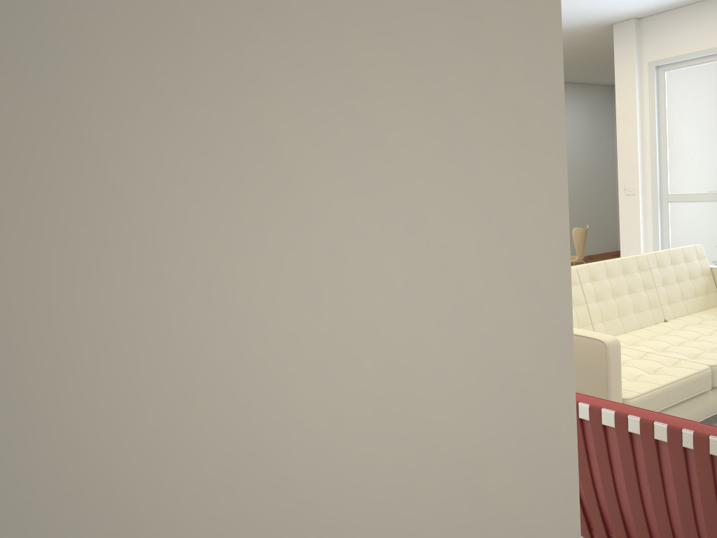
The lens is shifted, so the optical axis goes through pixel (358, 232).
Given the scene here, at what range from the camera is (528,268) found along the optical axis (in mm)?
522

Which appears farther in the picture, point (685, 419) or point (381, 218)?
point (685, 419)

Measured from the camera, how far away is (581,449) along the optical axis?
6.43 feet

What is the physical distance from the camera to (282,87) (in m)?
0.39

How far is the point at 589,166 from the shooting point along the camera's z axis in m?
11.3

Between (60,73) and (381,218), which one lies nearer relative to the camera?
(60,73)

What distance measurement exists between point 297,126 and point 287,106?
0.05 ft

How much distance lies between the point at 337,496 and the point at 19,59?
1.08 feet

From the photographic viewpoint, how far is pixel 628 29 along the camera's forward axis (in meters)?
6.75

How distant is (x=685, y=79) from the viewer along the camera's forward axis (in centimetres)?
644

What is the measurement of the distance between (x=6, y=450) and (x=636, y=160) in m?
7.30

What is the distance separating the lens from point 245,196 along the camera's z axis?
1.25 feet

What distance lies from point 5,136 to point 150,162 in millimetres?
72

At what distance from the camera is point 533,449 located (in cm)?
53

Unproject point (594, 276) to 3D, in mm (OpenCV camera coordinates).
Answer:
(1577, 293, 4138)

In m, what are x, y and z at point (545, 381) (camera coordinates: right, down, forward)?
(0.16, 0.13, 0.54)

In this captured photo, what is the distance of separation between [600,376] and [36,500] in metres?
2.97

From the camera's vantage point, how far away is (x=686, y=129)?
255 inches

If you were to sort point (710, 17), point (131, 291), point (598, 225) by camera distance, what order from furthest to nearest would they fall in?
point (598, 225) → point (710, 17) → point (131, 291)

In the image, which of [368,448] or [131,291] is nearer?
[131,291]

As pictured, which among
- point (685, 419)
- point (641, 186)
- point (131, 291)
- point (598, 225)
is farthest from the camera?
point (598, 225)

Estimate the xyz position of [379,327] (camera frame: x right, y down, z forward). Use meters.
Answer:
(0.01, 0.07, 0.44)

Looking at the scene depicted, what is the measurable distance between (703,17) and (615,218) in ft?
19.8
